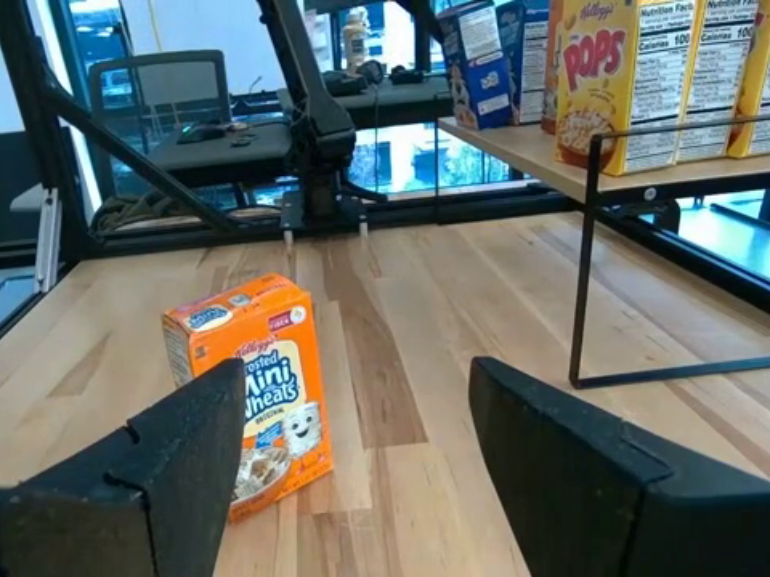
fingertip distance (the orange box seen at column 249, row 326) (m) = 0.166
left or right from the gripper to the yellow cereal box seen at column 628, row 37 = right
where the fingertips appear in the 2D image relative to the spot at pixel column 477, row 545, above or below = above
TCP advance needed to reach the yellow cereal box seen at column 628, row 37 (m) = 0.248
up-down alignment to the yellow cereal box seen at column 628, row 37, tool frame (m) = 0.089 up
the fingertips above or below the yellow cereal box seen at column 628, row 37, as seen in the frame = below
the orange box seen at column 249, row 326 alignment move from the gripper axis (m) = 0.045 left / 0.057 down
